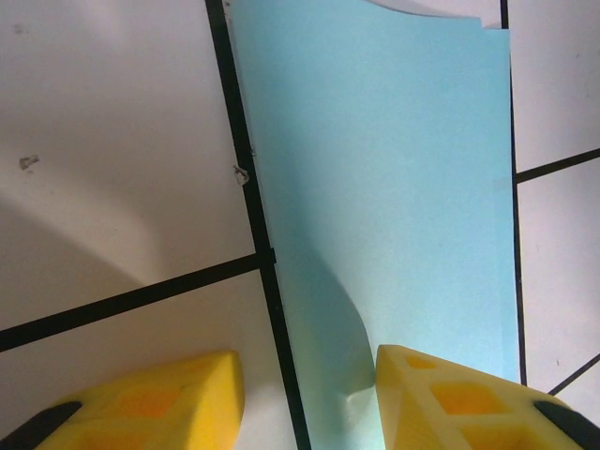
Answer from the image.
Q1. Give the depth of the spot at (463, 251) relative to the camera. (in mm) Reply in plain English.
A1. The camera sees the spot at (463, 251) at a depth of 125 millimetres.

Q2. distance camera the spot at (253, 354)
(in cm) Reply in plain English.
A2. Seen from the camera, the spot at (253, 354) lies at a depth of 9.3 centimetres.

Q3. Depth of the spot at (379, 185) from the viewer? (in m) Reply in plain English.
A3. Looking through the camera, the spot at (379, 185) is about 0.105 metres away.

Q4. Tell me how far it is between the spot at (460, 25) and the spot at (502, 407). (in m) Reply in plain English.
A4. As the crow flies, the spot at (460, 25) to the spot at (502, 407) is 0.106 metres.

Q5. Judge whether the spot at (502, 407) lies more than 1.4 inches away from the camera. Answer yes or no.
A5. yes

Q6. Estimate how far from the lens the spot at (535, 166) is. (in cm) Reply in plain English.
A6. The depth of the spot at (535, 166) is 13.9 centimetres.

